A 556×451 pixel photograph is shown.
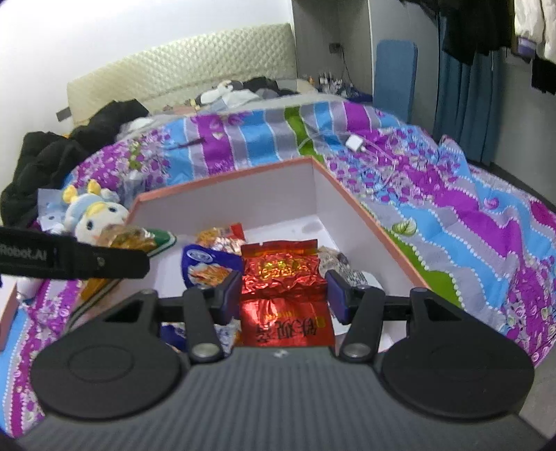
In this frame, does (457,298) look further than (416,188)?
No

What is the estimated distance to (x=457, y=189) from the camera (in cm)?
45.9

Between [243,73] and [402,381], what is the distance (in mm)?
2030

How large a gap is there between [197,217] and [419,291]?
0.41 metres

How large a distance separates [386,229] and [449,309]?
0.38 meters

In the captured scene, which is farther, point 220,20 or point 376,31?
point 220,20

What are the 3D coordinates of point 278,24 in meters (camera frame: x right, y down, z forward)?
(-0.030, -1.466, 1.600)

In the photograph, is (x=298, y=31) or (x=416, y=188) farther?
(x=298, y=31)

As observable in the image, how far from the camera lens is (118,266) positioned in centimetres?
12.0

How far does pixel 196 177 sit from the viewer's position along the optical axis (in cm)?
66.0

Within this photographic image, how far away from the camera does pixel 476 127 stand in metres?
1.58

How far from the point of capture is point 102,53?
1.35 meters

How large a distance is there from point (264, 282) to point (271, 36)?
204.3cm

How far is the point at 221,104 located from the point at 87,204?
39.28 inches

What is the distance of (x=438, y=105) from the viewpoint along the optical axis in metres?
1.86

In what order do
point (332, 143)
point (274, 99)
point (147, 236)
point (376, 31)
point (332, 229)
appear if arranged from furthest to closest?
1. point (376, 31)
2. point (274, 99)
3. point (332, 143)
4. point (332, 229)
5. point (147, 236)

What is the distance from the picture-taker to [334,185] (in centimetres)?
35.6

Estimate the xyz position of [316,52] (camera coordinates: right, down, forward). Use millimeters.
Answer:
(280, -1324, 1793)

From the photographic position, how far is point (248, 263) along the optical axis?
0.498 ft

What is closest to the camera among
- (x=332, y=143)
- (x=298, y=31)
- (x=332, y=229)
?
(x=332, y=229)

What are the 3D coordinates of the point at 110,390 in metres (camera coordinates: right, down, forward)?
(-0.036, 0.037, 0.035)

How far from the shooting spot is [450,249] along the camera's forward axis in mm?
349

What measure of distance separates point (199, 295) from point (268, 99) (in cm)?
129.6
